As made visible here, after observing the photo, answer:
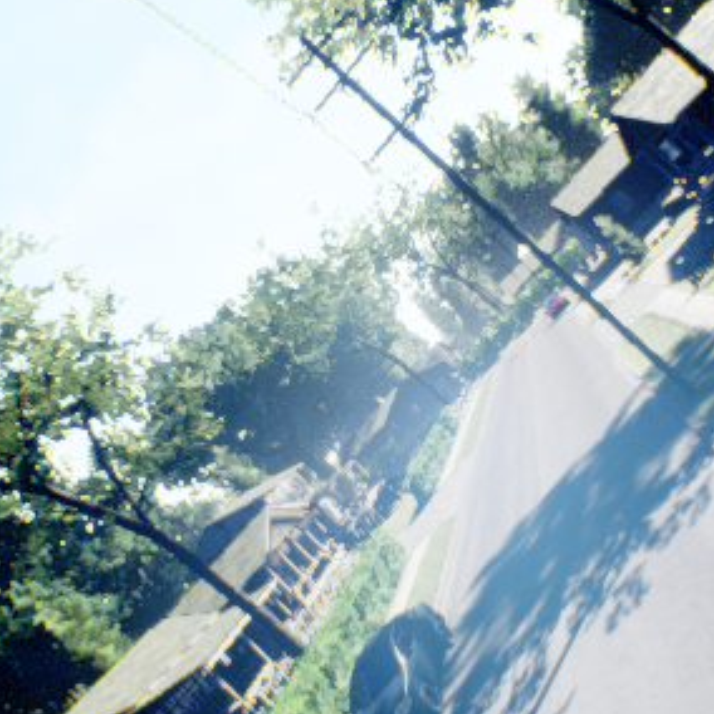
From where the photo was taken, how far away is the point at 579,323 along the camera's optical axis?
1911 inches

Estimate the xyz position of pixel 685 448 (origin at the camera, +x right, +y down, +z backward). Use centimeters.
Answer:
(668, 188, -1582)

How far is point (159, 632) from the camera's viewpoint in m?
50.5

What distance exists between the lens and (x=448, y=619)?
70.1 feet

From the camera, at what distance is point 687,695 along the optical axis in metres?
9.22

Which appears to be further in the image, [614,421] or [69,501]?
[69,501]

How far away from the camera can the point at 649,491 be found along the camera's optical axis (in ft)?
51.4

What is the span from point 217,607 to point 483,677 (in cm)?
3490

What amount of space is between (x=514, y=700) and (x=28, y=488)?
22819mm

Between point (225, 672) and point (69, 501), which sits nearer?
point (69, 501)

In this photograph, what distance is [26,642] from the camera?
72615 mm

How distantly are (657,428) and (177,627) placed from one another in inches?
1508

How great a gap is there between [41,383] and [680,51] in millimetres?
24478

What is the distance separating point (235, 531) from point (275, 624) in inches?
1683

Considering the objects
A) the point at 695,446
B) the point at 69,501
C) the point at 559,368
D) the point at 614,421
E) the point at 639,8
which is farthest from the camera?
the point at 559,368

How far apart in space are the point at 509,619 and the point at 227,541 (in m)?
58.9

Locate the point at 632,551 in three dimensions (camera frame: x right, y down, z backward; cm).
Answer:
(496, 352, -1405)

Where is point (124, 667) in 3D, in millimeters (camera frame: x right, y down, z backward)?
(-12902, 17530, -46173)

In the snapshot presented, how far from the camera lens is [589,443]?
22.9m

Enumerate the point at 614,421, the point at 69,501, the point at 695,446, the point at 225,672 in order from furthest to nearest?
the point at 225,672, the point at 69,501, the point at 614,421, the point at 695,446

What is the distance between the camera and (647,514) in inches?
584

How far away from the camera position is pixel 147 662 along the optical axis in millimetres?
44325

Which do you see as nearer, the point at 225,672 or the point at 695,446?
the point at 695,446
